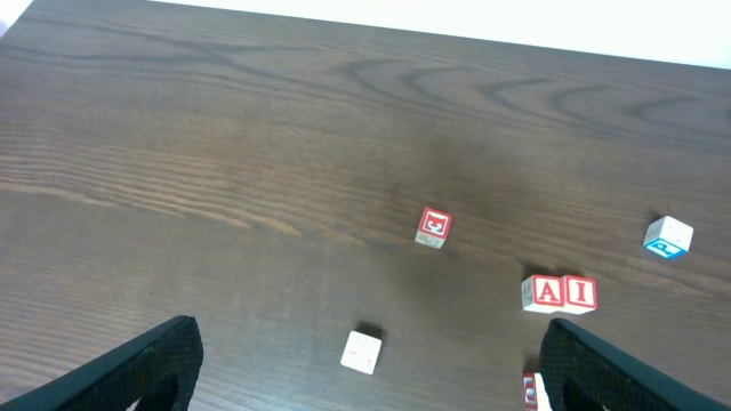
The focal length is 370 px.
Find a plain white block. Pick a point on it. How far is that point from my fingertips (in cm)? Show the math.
Where the fingertips would meet: pixel (364, 337), depth: about 9.5 cm
Plain white block: pixel (359, 359), depth: about 33.5 cm
Ahead = object depth - fingertip depth = 33.5 - 9.5 = 24.0 cm
Right of the fingertips: about -0.7 cm
Down from the fingertips: about 10.5 cm
Straight-line distance = sqrt(ahead^2 + right^2 + down^2) = sqrt(24.0^2 + (-0.7)^2 + 10.5^2) = 26.2 cm
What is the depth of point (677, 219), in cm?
43.2
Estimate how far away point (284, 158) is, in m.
0.46
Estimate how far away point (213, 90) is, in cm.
50.2
